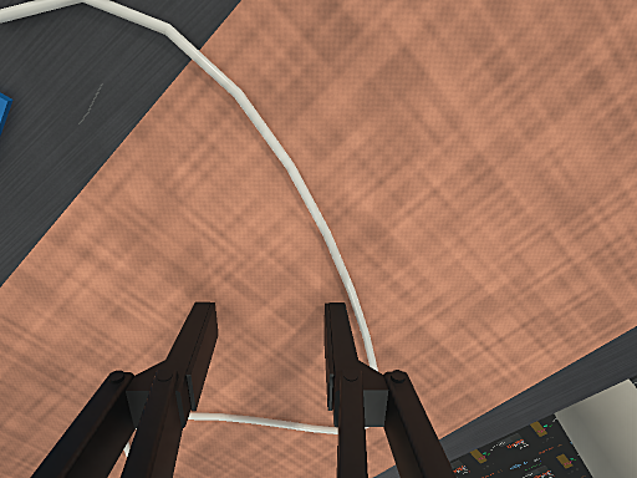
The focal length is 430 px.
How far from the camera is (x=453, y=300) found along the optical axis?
0.181 metres

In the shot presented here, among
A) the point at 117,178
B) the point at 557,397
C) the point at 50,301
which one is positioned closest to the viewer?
the point at 117,178

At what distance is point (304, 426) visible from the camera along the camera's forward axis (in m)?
0.214

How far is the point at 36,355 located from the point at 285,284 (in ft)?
0.390

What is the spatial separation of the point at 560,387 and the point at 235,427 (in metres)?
0.163

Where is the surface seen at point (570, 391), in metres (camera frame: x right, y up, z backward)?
(0.124, -0.075, -0.210)

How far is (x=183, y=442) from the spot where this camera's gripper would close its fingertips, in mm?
98

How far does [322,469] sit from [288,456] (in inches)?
0.89

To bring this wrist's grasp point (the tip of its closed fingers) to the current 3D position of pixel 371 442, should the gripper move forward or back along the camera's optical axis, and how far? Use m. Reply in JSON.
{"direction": "forward", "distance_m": 0.046}

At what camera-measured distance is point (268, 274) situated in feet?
0.568

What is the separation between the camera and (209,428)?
21.7 cm

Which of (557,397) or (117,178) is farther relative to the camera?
(557,397)

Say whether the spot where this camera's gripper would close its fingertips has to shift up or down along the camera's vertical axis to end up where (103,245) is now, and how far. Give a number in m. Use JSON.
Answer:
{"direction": "up", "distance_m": 0.031}

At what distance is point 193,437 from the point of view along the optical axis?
0.721ft

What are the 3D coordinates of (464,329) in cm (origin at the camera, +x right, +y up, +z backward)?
(6.5, -4.0, -18.9)

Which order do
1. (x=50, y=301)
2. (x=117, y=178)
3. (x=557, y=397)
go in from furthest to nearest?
(x=557, y=397) > (x=50, y=301) > (x=117, y=178)

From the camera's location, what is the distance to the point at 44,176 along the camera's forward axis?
152 millimetres

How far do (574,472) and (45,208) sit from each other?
1.882 m

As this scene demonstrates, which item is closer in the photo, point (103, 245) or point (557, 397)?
point (103, 245)

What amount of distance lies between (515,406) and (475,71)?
166 mm

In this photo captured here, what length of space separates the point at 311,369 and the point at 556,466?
1704 mm

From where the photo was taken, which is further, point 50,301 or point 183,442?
point 183,442

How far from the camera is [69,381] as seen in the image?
199 mm

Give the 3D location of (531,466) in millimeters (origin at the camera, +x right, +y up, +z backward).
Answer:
(745, -793, -1486)

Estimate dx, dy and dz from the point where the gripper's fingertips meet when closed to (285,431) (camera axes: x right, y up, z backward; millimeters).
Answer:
(3, -65, -40)

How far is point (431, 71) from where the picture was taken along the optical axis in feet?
0.451

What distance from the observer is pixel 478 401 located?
211mm
